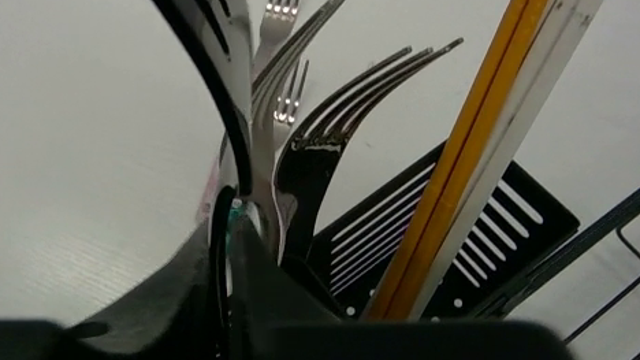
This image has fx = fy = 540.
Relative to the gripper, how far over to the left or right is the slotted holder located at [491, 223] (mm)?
95 millimeters right
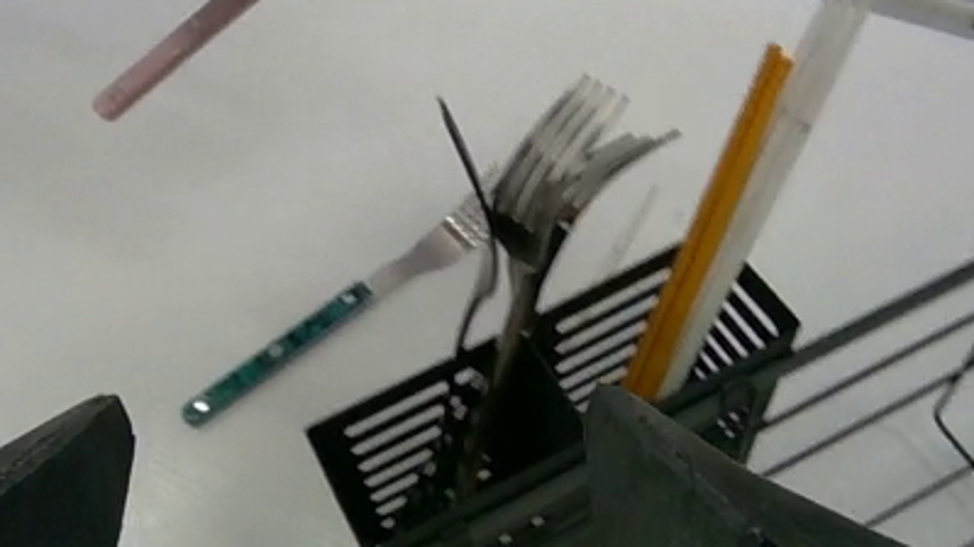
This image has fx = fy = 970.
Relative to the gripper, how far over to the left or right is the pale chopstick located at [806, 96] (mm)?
128 millimeters right
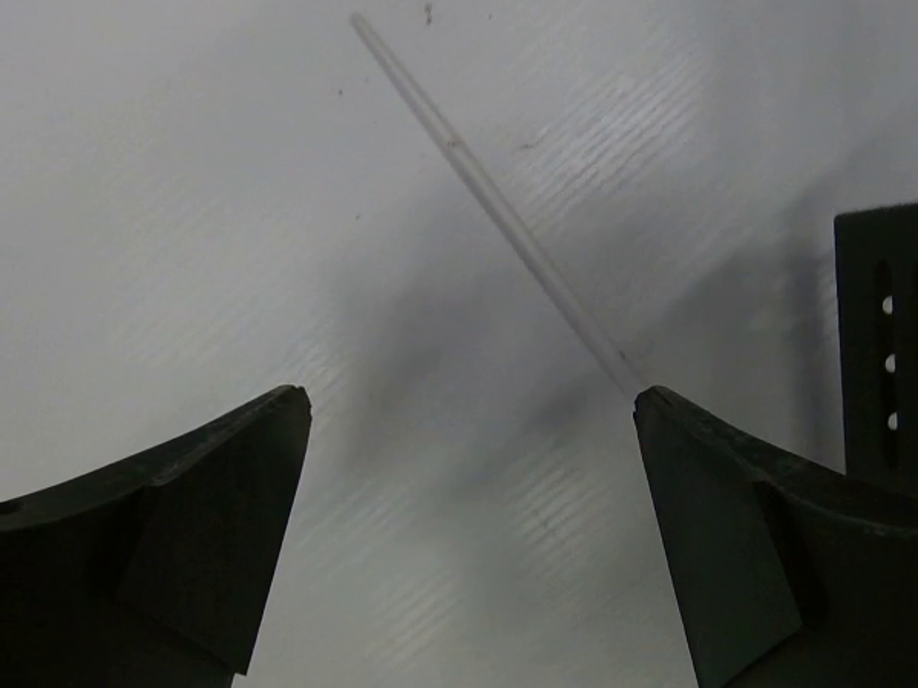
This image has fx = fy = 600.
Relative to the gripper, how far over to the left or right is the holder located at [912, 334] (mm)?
100 millimeters right
